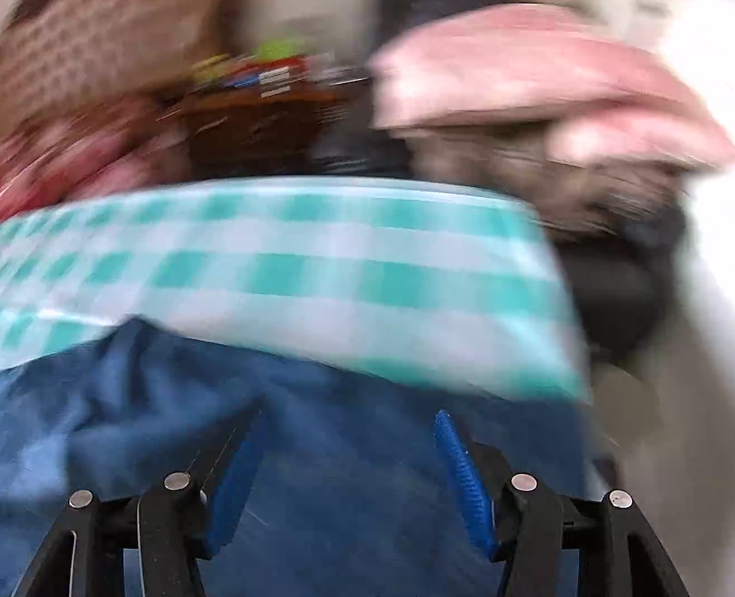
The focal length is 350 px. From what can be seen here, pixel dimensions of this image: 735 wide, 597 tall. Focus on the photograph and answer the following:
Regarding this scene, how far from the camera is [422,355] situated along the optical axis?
0.814ft

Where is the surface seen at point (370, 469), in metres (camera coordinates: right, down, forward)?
(0.003, 0.091, 0.168)

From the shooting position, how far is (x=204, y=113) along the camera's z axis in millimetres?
870

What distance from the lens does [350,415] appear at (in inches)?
7.51

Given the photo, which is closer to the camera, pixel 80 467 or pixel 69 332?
pixel 80 467

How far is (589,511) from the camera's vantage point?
6.3cm

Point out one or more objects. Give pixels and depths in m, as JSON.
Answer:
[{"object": "blue pants", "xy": [349, 518], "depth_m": 0.149}]

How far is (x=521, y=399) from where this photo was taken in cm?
20.3

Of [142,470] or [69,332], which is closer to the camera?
[142,470]

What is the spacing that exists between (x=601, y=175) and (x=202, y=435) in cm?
72.3

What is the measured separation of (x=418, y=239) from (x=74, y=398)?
34.9 cm

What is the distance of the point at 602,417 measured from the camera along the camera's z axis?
2.234 ft

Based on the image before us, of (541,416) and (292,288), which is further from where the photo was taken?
(292,288)

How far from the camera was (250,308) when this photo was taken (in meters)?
0.278

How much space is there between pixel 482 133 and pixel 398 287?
0.424 metres

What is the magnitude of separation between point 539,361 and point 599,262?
49.3 cm

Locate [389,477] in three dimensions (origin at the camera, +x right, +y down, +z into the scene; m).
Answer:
(0.012, 0.094, 0.165)

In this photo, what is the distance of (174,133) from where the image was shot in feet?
3.224
